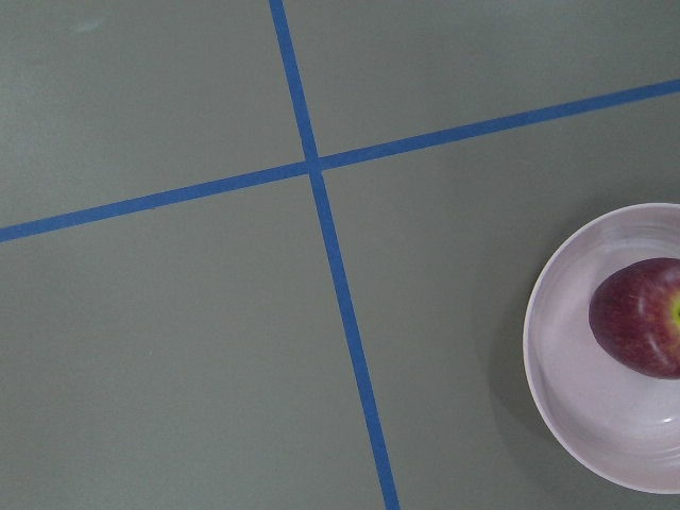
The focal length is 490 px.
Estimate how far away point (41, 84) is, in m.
0.366
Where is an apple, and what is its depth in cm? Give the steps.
Pixel: (643, 319)
Opposite edges: (634, 264), (634, 370)
Span in pixels = 370 - 264 = 106 px
True span ≈ 6.8 cm
Depth = focal length · true span / span in pixels = 490 · 6.8 / 106 = 31.4 cm
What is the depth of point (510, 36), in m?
0.377
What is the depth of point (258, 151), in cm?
36.7
